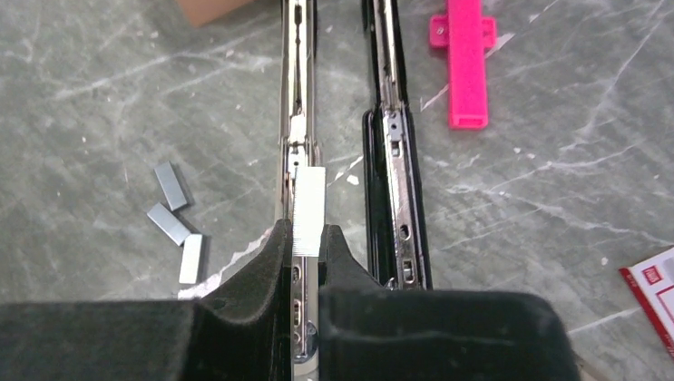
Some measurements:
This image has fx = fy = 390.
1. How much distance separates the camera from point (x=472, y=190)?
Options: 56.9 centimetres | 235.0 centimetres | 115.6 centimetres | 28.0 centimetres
28.0 centimetres
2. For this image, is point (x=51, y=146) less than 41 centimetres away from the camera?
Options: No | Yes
Yes
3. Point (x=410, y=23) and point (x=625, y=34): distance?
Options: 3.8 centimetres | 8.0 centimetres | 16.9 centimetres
16.9 centimetres
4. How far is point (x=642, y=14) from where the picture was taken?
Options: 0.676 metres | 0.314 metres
0.314 metres
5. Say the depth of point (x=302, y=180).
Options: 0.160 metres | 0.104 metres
0.160 metres
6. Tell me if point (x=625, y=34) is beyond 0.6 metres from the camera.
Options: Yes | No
No
